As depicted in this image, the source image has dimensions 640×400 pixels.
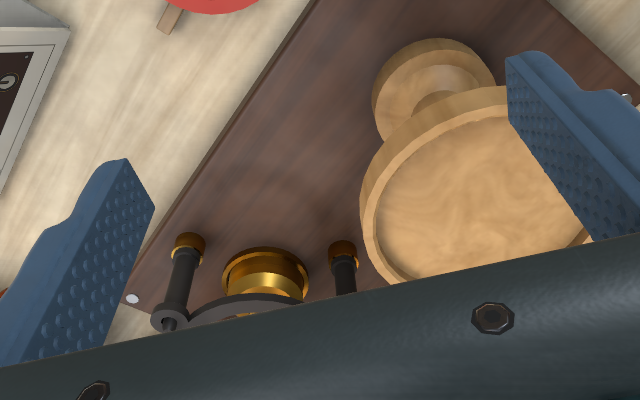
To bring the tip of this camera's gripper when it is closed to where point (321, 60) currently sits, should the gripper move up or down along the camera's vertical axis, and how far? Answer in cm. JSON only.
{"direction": "up", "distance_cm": 5.9}

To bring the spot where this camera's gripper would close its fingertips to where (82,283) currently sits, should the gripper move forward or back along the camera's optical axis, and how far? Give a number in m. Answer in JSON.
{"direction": "back", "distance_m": 0.034}

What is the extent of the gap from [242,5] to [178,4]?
0.110ft

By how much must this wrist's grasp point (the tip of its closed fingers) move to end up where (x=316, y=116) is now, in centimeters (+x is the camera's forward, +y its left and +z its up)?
(15.3, 0.1, 3.2)

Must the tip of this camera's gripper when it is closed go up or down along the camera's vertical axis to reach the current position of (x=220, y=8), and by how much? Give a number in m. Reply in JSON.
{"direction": "up", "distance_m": 0.084}

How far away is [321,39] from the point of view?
27.8 centimetres

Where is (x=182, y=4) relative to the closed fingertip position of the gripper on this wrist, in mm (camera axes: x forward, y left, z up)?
(119, 71, 85)

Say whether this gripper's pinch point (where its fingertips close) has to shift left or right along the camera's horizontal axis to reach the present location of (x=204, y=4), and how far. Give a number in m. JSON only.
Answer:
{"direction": "left", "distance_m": 0.060}

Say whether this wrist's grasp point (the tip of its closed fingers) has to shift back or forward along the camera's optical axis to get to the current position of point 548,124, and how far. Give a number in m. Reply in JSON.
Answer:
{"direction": "back", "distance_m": 0.036}

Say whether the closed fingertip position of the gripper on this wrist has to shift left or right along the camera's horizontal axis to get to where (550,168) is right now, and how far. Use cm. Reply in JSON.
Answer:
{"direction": "right", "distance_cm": 5.5}

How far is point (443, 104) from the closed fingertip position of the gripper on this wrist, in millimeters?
61

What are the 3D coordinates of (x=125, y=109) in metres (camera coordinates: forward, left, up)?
(0.320, 0.121, 0.056)

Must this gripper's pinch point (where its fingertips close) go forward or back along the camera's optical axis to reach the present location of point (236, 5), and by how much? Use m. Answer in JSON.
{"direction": "forward", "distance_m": 0.120}

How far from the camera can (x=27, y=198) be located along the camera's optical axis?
357 mm

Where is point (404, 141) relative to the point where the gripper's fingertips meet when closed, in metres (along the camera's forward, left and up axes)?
(0.035, -0.032, 0.003)

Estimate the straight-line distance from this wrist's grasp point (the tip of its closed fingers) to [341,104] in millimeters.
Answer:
155

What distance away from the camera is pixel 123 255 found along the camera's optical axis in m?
0.138

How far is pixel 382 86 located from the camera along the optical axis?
27.6cm
